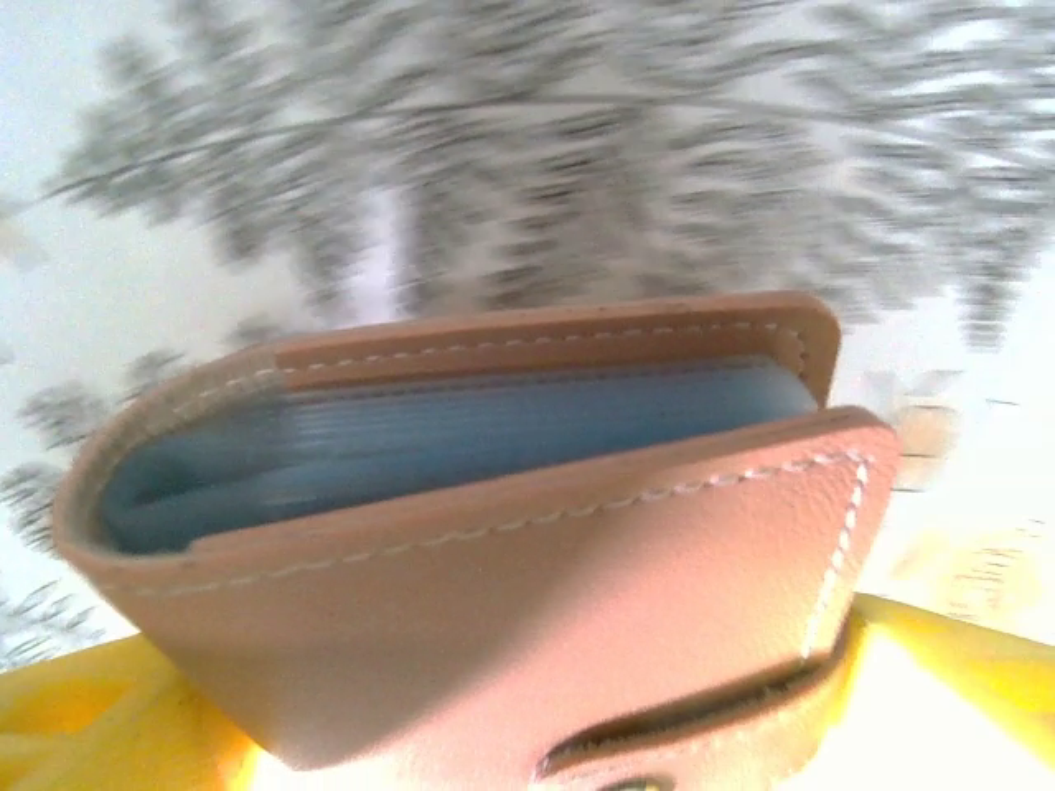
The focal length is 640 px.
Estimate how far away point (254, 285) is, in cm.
9.2
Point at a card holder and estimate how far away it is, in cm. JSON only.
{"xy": [548, 547], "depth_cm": 5.6}
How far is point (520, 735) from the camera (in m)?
0.072
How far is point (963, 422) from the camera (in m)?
0.112
